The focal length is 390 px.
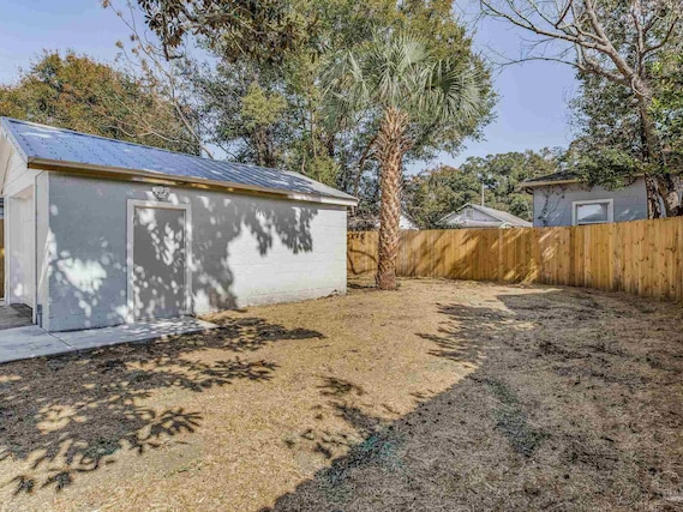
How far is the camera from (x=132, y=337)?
225 inches

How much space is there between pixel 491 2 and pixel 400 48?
2822 mm

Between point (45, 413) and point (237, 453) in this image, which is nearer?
point (237, 453)

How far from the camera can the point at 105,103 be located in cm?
1803

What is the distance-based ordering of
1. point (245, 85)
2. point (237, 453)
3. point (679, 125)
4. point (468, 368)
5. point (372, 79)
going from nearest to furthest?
point (237, 453)
point (468, 368)
point (679, 125)
point (372, 79)
point (245, 85)

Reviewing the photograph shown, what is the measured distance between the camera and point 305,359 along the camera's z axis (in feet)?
15.9

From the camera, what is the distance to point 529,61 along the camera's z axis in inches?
401

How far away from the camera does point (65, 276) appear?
588 cm

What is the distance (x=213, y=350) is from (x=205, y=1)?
166 inches

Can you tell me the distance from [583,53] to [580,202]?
5.70 m

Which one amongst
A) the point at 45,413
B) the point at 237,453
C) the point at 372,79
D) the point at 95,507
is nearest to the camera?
the point at 95,507

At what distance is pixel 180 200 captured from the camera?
7.25 metres

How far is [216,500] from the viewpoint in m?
2.26

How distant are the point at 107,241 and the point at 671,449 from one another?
7.16 m

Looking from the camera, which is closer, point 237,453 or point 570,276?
point 237,453

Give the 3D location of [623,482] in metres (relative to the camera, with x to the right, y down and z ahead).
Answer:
(1.70, 1.37, 2.41)

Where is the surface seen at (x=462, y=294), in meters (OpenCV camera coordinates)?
(2.85, 0.91, 9.35)

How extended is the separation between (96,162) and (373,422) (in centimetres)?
587

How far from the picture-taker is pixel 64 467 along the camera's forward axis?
8.46 feet

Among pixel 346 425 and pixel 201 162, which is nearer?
pixel 346 425

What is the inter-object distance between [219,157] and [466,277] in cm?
1264

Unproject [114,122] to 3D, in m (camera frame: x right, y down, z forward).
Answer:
(-10.53, -6.17, 18.10)

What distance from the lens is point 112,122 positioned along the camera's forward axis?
713 inches
